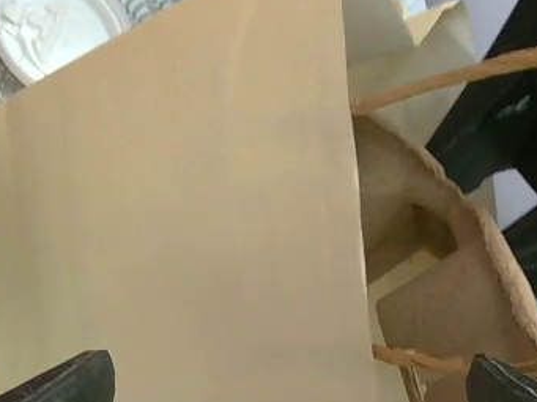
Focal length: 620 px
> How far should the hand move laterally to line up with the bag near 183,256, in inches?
left 1.7 inches
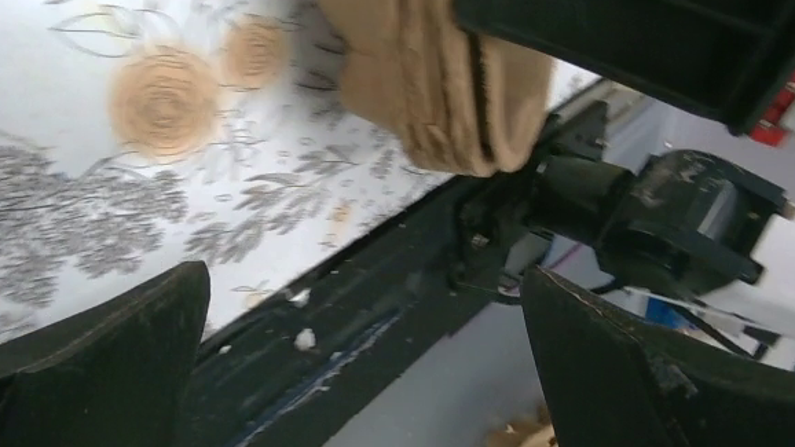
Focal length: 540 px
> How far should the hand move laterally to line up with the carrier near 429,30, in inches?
right 0.8 inches
